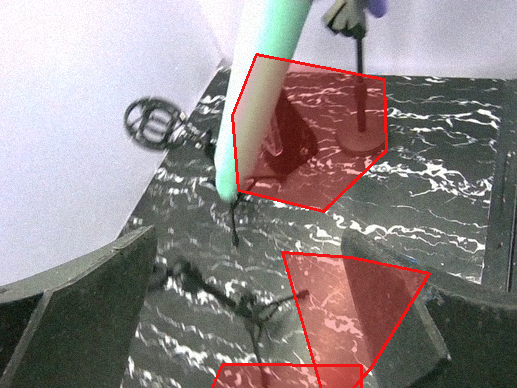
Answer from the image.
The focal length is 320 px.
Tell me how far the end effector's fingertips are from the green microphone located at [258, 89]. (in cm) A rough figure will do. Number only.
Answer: 9
